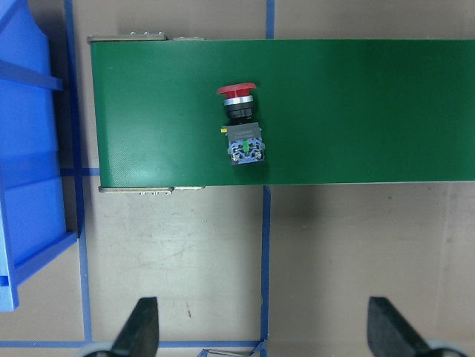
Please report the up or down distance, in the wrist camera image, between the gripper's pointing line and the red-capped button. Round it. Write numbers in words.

thirteen centimetres up

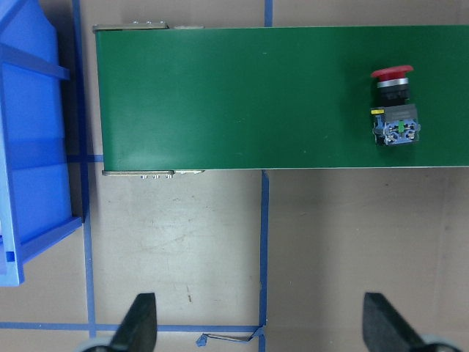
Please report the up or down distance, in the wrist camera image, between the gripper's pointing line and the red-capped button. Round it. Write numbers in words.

fourteen centimetres up

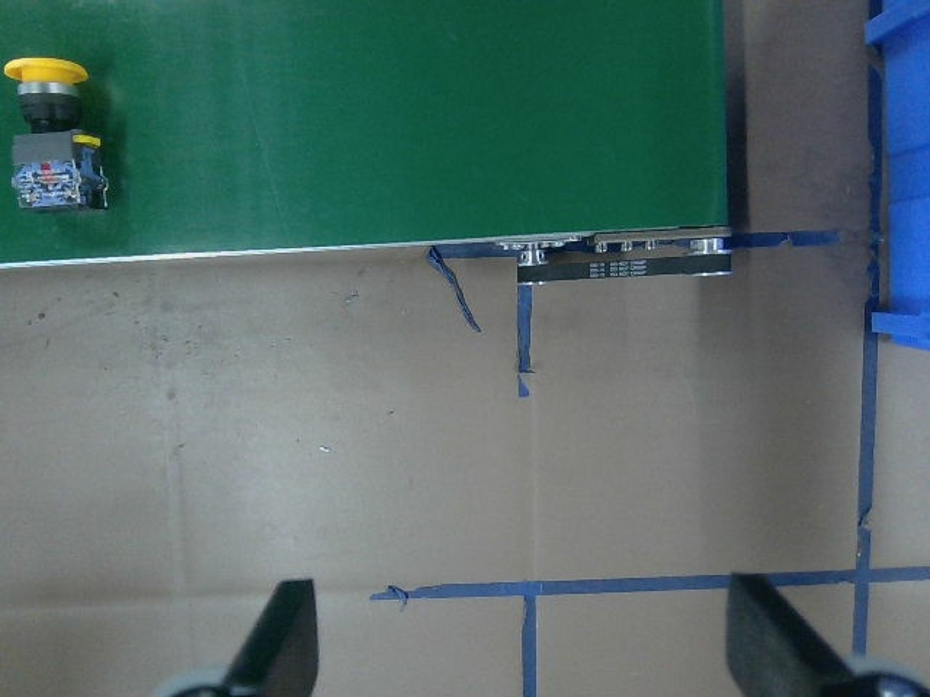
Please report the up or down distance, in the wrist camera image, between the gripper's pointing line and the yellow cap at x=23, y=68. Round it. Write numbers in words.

nineteen centimetres up

